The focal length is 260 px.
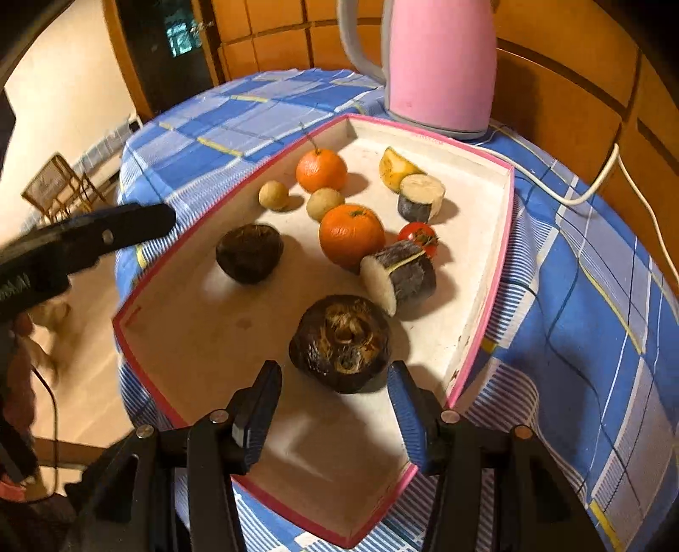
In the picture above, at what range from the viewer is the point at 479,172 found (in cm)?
20.1

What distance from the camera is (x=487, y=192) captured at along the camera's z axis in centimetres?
19.8

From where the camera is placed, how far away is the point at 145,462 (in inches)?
1.88

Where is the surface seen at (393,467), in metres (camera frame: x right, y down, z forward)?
(0.029, 0.083, 0.105)

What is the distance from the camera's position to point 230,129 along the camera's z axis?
330 mm

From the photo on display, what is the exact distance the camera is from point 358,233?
0.454 feet

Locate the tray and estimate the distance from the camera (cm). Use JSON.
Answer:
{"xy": [476, 337], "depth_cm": 11.1}

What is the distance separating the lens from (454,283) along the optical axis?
0.505 ft

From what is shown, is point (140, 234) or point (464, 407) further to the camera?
point (464, 407)

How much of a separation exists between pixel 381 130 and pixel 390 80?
9.3cm

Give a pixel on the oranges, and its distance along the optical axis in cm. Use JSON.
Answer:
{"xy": [350, 235], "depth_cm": 13.9}

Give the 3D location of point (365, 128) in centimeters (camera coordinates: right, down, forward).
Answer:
(3.3, -18.4, 24.1)

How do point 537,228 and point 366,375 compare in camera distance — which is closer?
point 366,375

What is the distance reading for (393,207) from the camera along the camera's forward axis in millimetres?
192

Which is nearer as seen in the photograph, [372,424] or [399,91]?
[372,424]

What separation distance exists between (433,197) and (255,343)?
151mm

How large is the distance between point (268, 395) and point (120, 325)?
122mm

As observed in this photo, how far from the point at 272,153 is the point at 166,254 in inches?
7.12

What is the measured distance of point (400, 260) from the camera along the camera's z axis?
12.2 centimetres
